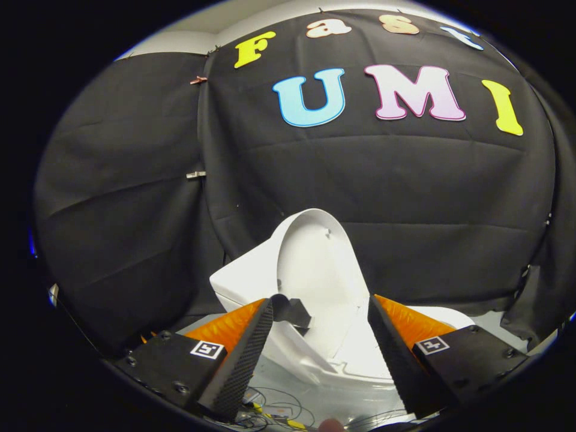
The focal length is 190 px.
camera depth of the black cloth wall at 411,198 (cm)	64
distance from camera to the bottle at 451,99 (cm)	Not in this picture.
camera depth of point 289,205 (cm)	91
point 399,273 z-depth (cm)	76
